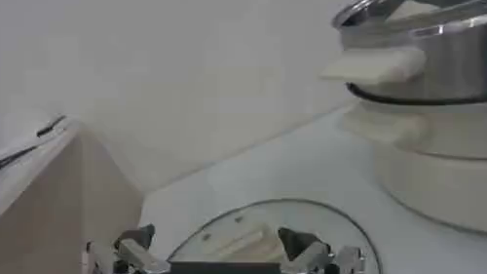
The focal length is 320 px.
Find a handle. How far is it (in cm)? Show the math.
Pixel: (396, 130)
Edge pixels: (342, 118), (425, 134)
Apparent size = √((425 - 342)² + (134 - 118)²) = 85 px
Physical size ≈ 8.4 cm
Depth = focal length × physical size / apparent size = 320 × 8.4 / 85 = 31.6 cm
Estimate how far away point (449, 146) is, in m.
0.28
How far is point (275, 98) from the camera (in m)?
0.66
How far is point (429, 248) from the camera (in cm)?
32.2
